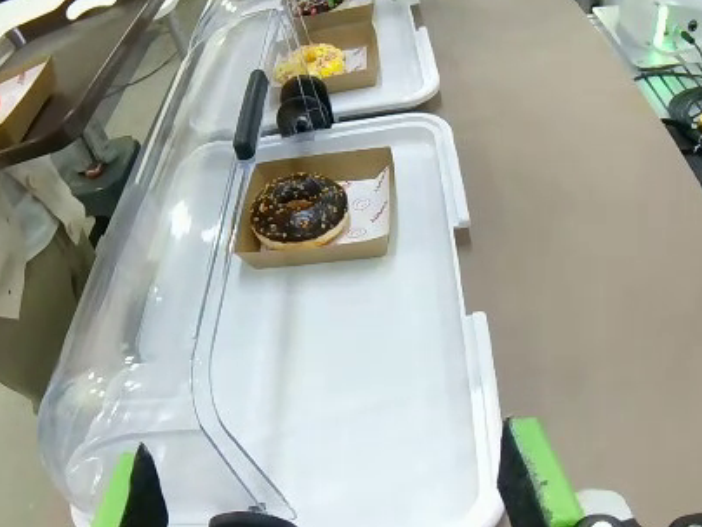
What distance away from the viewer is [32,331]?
2.565 feet

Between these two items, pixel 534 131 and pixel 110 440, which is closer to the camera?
pixel 110 440

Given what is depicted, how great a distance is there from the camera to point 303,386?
474mm

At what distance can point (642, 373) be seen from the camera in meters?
0.44

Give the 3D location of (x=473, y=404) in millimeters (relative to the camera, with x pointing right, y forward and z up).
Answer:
(85, 419, -95)

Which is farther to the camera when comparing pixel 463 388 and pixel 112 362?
pixel 463 388

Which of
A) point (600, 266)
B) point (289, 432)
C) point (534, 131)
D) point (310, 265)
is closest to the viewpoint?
point (289, 432)

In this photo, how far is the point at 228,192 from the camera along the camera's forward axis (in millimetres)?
353

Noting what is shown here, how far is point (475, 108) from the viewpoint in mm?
696

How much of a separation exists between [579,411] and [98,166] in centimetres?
158.8

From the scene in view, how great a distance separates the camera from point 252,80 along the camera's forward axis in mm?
413

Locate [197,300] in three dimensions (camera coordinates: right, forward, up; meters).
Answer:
(-0.076, 0.308, -0.018)

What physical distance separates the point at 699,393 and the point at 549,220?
0.695ft

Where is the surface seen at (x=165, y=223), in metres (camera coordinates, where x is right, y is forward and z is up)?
(-0.104, 0.344, 0.023)

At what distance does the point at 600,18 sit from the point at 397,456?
1.00 m

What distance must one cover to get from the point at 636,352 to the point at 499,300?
0.396 ft

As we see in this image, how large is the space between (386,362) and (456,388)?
0.06 meters

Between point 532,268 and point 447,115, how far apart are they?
246mm

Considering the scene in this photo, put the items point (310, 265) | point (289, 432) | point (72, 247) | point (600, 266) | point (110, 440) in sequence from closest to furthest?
point (110, 440)
point (289, 432)
point (600, 266)
point (310, 265)
point (72, 247)

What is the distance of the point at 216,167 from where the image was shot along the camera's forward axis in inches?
14.46

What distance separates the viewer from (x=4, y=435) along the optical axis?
1.55 m

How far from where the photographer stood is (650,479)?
0.38 m
